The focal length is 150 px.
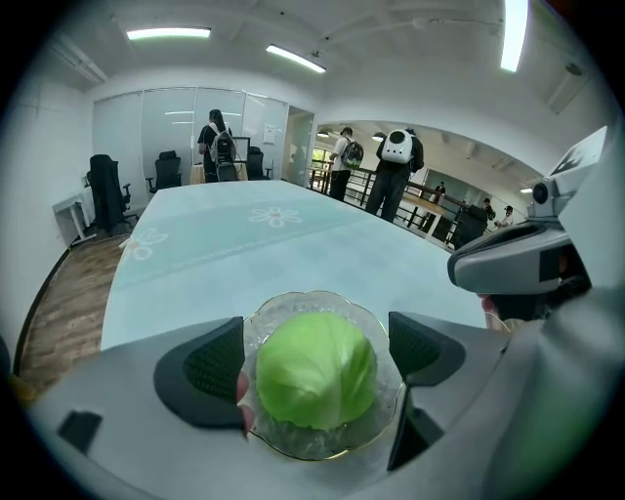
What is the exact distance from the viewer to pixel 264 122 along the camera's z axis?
9.376 feet

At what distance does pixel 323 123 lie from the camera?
3.589 meters

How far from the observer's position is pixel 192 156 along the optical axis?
220.8 cm

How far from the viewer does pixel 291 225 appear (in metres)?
0.397

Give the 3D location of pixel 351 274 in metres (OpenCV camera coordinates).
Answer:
(0.068, 0.050, 0.261)

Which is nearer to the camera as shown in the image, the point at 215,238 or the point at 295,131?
the point at 215,238

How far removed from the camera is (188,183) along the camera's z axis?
2384 millimetres

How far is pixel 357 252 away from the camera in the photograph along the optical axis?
33.0 cm

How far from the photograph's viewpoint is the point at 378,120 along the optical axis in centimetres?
260.2

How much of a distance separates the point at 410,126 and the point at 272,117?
3219 millimetres

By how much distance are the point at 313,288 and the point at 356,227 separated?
0.303 meters

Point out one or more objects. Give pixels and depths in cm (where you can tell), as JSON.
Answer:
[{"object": "dish", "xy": [310, 296], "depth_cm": 18.3}, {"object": "cabbage", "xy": [314, 369]}]

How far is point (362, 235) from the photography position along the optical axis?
1.352 feet

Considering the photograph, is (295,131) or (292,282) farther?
(295,131)

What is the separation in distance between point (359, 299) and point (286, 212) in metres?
0.359

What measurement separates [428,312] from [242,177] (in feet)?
9.943

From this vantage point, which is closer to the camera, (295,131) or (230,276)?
(230,276)

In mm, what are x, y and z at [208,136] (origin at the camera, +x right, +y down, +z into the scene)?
(-1380, -1462, 1410)
